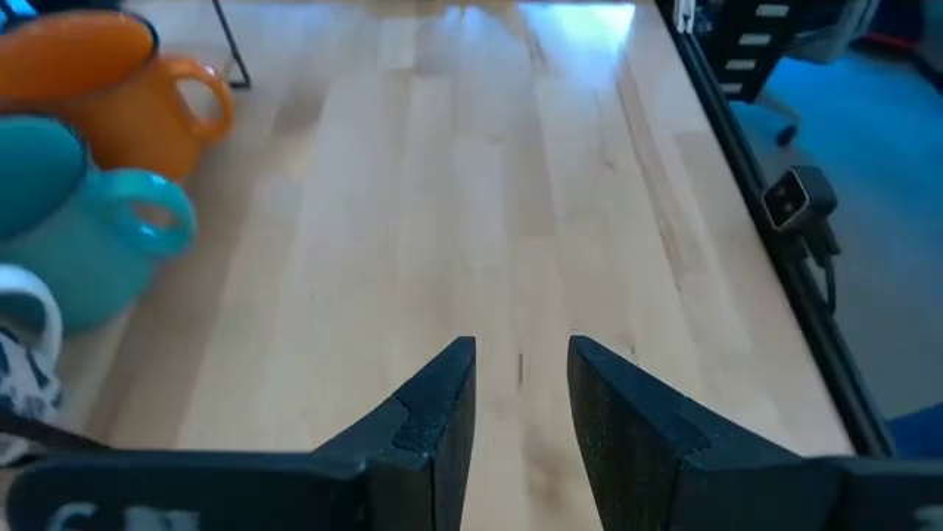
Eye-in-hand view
Q: Suppose a haze effect is added that grows stronger toward the bottom of the picture; which of the blue mug near [77, 236] or the orange mug near [86, 73] looks hazier?
[a] the blue mug [b] the orange mug
A: [a]
Q: If I nudge the orange mug near [86, 73] horizontally to increase its separation from the gripper, does it move right or left?
[a] right [b] left
A: [b]
Q: The white mug near [31, 385] should sit in the middle of the final image. Adding canvas is not allowed, only trimming: which side, right or left?
[a] left [b] right
A: [b]
Q: Splitting the image down the middle and listing items per half, on which half's list, left or right, does the blue mug near [77, 236] not appear?
[a] left [b] right
A: [b]
Q: Swinging the camera to the left, is the blue mug near [77, 236] lost from view earlier or later than the middle of the current shot?
[a] earlier [b] later
A: [b]
Q: Between the white mug near [31, 385] and the image centre, which has the smaller pixel x-coordinate, the object or the centre?
[a] the centre [b] the object
A: [b]
